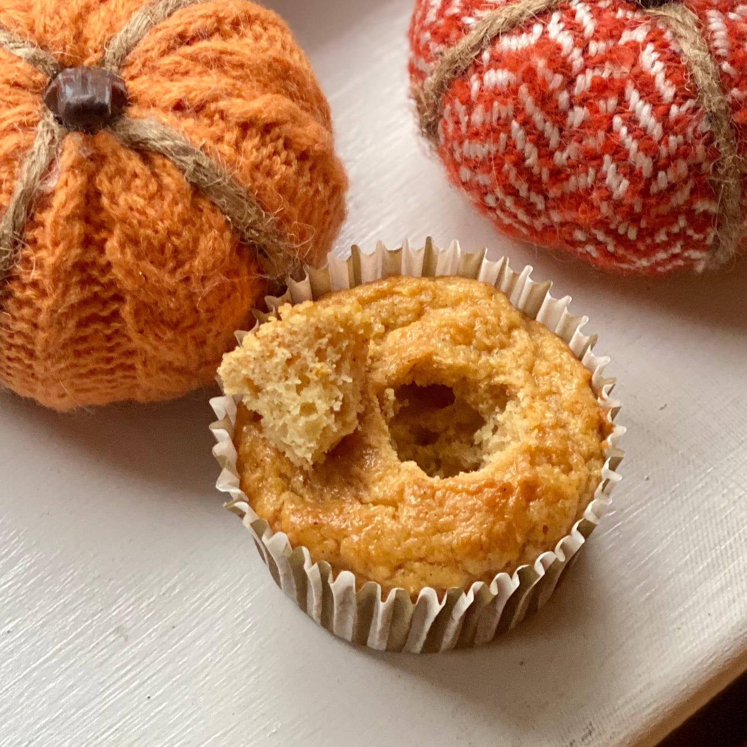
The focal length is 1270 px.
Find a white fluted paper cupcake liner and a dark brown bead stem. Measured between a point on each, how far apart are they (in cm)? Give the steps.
White fluted paper cupcake liner: pixel (456, 603), depth ≈ 20.0 cm
Dark brown bead stem: pixel (86, 98), depth ≈ 20.2 cm
Offset in the image plane ≈ 9.9 cm
Depth offset = 20.2 - 20.0 = 0.2 cm
Total distance = √(offset in the image plane² + depth offset²) = √(9.9² + 0.2²) = 9.9 cm
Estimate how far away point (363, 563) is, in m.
0.201
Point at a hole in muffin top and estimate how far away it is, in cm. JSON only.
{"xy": [436, 430], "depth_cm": 21.9}
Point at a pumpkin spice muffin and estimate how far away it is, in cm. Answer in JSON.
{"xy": [414, 432], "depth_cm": 22.0}
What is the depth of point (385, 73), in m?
0.291
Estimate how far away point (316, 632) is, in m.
0.223
